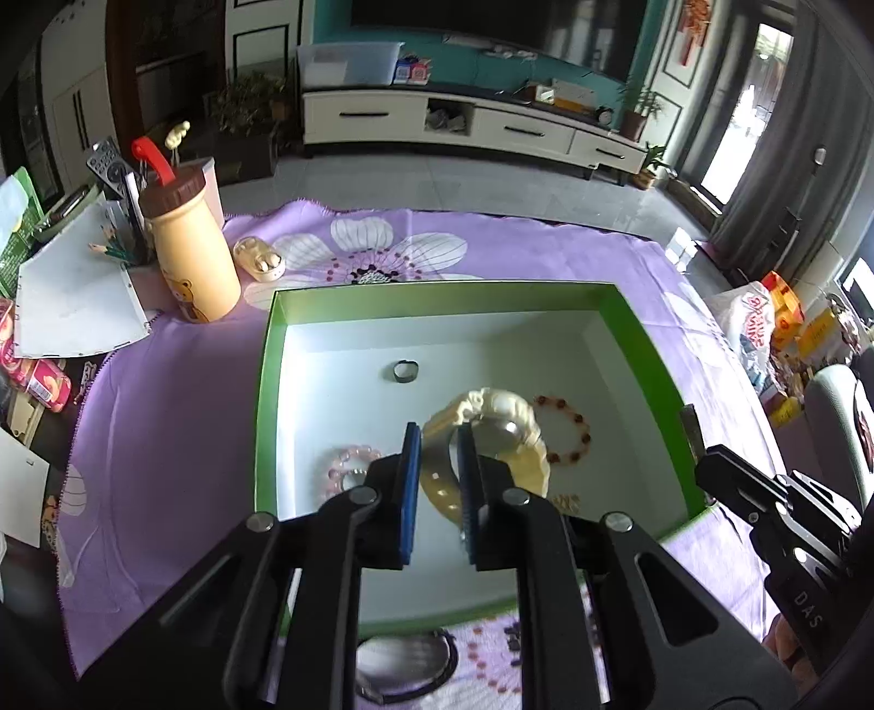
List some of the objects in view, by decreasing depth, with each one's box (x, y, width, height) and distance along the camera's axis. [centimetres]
white TV cabinet: [303, 87, 343, 94]; 146.3 cm
green white box: [255, 280, 450, 355]; 26.0 cm
red bead bracelet: [532, 395, 59, 70]; 23.8 cm
yellow bottle: [140, 167, 101, 156]; 22.2 cm
pink bead bracelet: [324, 445, 58, 55]; 21.0 cm

